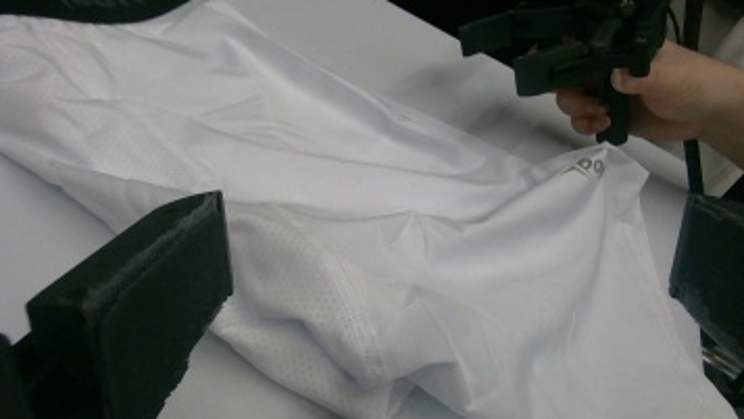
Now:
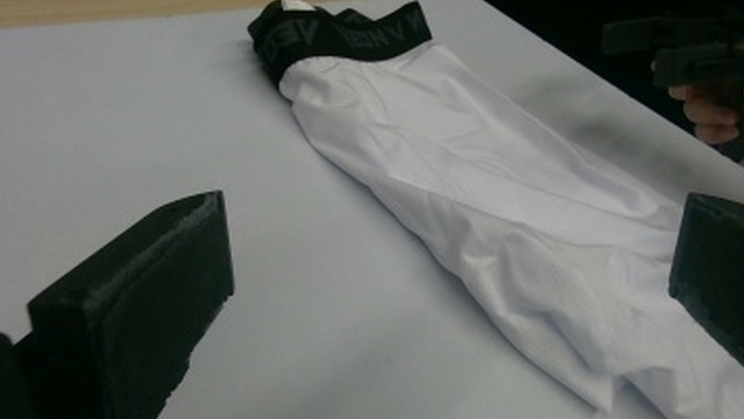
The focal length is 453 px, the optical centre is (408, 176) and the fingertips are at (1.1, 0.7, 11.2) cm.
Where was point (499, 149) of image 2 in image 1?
[283, 115]
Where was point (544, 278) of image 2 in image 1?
[284, 273]
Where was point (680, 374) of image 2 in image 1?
[468, 363]
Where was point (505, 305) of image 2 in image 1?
[239, 317]
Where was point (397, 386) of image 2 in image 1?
out of view
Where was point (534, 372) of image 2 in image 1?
[289, 399]
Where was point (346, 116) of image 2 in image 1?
[25, 93]
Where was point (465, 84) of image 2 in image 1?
[250, 44]
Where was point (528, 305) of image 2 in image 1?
[266, 313]
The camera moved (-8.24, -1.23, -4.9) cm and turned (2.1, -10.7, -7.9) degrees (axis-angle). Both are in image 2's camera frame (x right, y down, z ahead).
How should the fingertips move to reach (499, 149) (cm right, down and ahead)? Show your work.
In image 1: (283, 115)
Lens distortion: small
With the camera's turn undone = (283, 115) rotated by (-2.1, 10.7, 7.9) degrees = (379, 123)
Disparity in x = 379 − 499 = -120 px
Pixels from centre = 379 − 408 = -29 px
Depth = (focal length × move right − pixels from centre × move ahead) ÷ disparity = (453 × (-8.24) − (-29) × (-4.9)) ÷ (-120) = (-3732.72 − 142.1) ÷ (-120) = -3874.82 ÷ (-120) = 32.3 cm
Right of the camera = (x − centre x) × depth ÷ focal length = (499 − 408) × 32.3 ÷ 453 = 6.5 cm
Down from the camera = (y − centre y) × depth ÷ focal length = (149 − 176) × 32.3 ÷ 453 = -1.9 cm
From the fingertips = (right, down, depth) − fingertips = (6.5, -1.9, 32.3) − (1.1, 0.7, 11.2) = (5.4, -2.6, 21.1) cm
Between the fingers? no
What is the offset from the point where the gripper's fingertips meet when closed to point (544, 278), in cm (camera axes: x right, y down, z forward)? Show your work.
In image 1: (284, 273)
Lens distortion: small
With the camera's turn undone = (284, 273) rotated by (-2.1, 10.7, 7.9) degrees = (358, 275)
Disparity in x = 358 − 544 = -186 px
Pixels from centre = 358 − 408 = -50 px
Depth = (focal length × move right − pixels from centre × move ahead) ÷ disparity = (453 × (-8.24) − (-50) × (-4.9)) ÷ (-186) = (-3732.72 − 245) ÷ (-186) = -3977.72 ÷ (-186) = 21.4 cm
Right of the camera = (x − centre x) × depth ÷ focal length = (544 − 408) × 21.4 ÷ 453 = 6.4 cm
Down from the camera = (y − centre y) × depth ÷ focal length = (278 − 176) × 21.4 ÷ 453 = 4.8 cm
From the fingertips = (right, down, depth) − fingertips = (6.4, 4.8, 21.4) − (1.1, 0.7, 11.2) = (5.3, 4.1, 10.2) cm
Between the fingers? no
